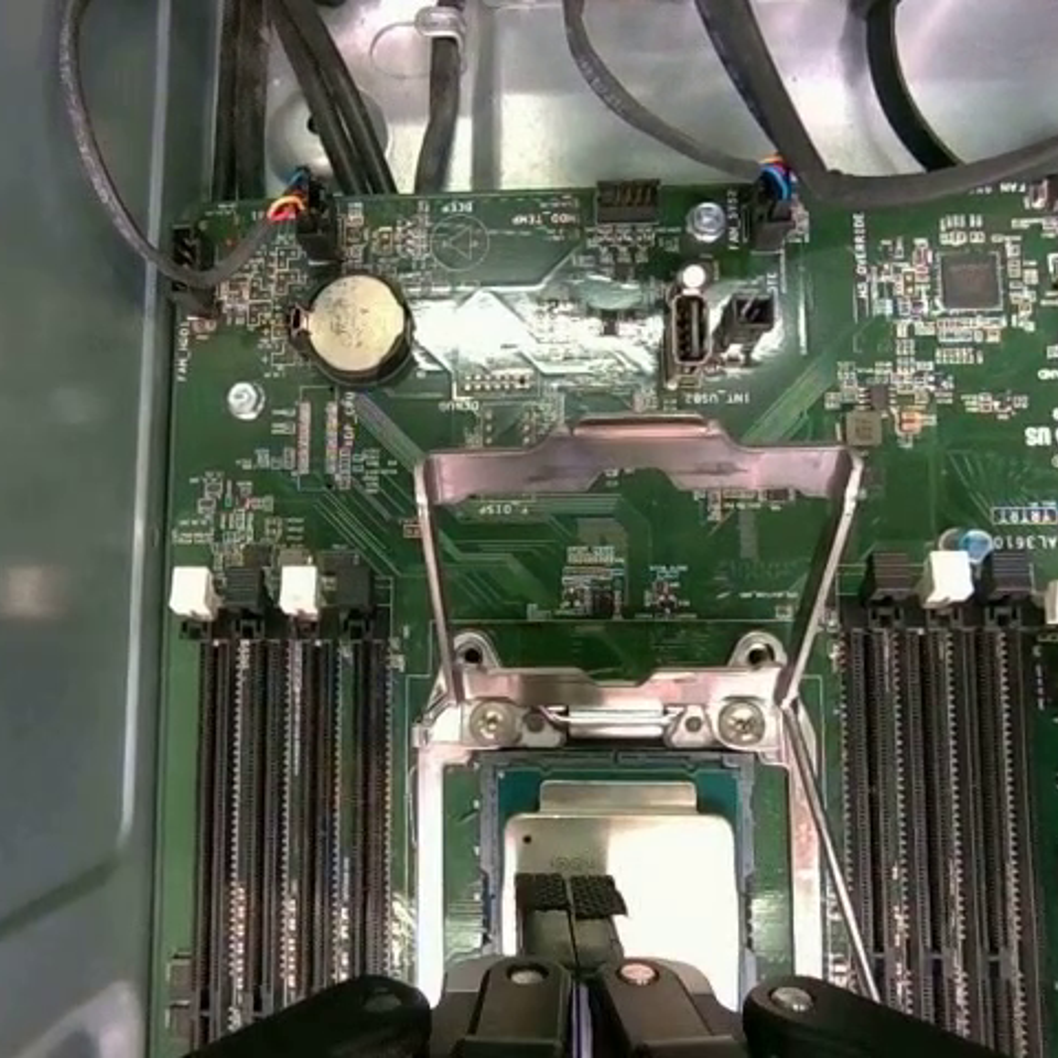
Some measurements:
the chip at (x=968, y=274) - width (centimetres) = 1
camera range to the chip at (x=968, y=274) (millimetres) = 173
